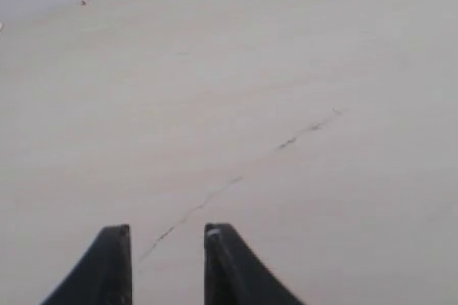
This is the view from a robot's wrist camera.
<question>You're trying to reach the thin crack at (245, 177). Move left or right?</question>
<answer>right</answer>
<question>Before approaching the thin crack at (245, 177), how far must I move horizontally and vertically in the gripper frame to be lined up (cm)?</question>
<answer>5.7 cm right, 8.5 cm down</answer>
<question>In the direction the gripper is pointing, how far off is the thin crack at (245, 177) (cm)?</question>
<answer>about 21.7 cm</answer>
